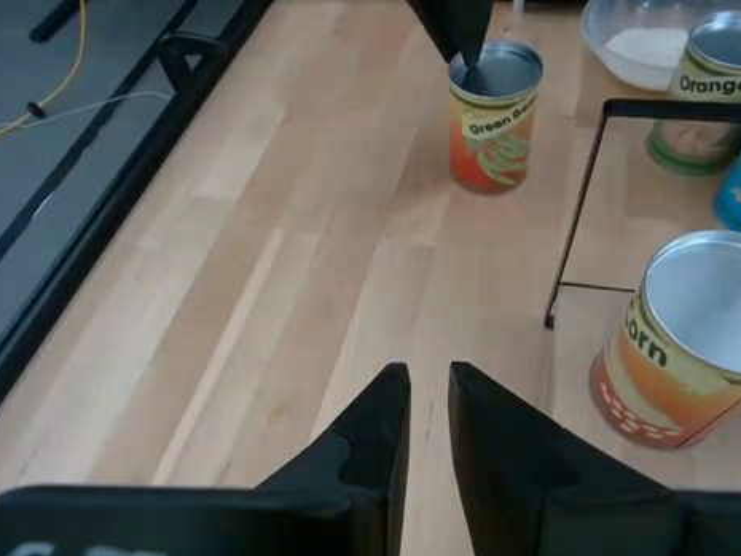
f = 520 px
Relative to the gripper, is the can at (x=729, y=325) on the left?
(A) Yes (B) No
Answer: B
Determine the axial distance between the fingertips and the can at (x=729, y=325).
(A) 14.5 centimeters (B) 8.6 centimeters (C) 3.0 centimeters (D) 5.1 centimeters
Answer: B
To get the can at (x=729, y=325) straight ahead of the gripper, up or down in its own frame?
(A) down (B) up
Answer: A
